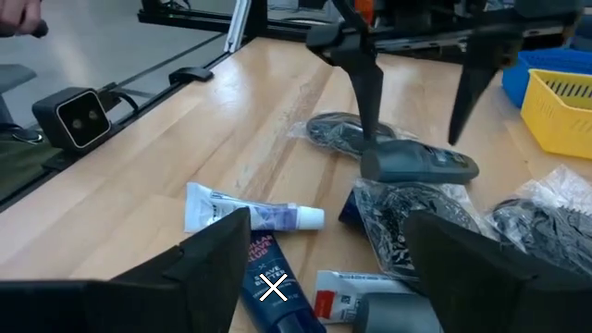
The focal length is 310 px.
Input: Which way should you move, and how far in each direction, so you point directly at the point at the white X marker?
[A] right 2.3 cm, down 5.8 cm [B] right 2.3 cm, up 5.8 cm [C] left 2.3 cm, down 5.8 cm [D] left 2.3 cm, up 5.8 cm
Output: C
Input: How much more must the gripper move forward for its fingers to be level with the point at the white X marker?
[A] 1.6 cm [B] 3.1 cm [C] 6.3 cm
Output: B
